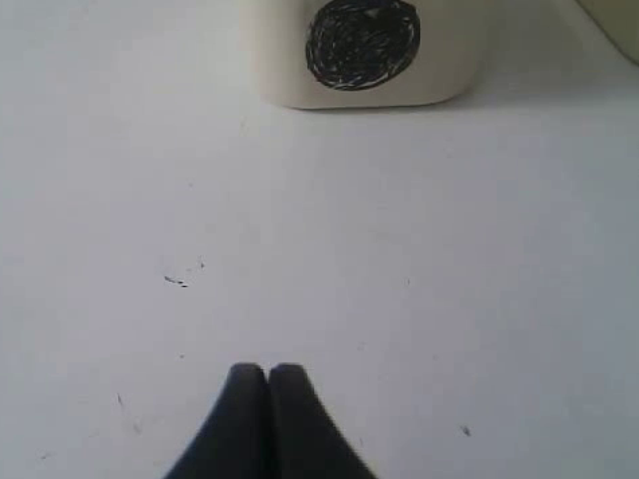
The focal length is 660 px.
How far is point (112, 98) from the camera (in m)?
0.455
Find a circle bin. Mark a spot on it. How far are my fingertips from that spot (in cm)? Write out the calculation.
Where the fingertips would meet: pixel (267, 411), depth ≈ 12.0 cm
Circle bin: pixel (368, 39), depth ≈ 38.4 cm
Forward = object depth - fingertip depth = 38.4 - 12.0 = 26.4 cm
Right of the fingertips ≈ 6.2 cm
Down from the fingertips ≈ -14.6 cm
Distance = sqrt(forward^2 + right^2 + down^2) = sqrt(26.4^2 + 6.2^2 + (-14.6)^2) = 30.8 cm
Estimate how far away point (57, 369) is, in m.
0.282
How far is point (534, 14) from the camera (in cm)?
52.2
